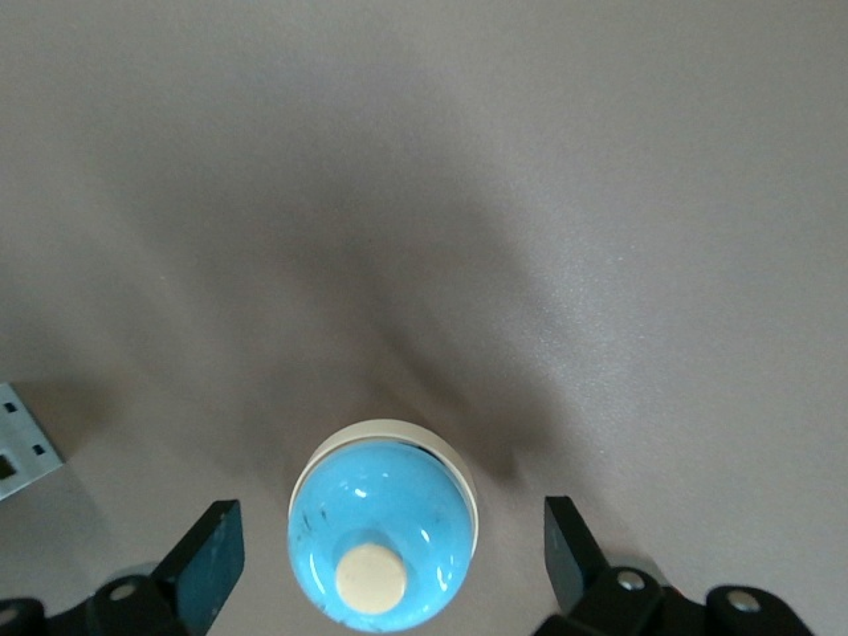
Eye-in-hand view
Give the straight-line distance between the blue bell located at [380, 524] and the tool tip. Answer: About 2.2cm.
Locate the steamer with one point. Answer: Not in this picture.
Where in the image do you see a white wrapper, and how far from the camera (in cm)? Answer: No white wrapper in view.
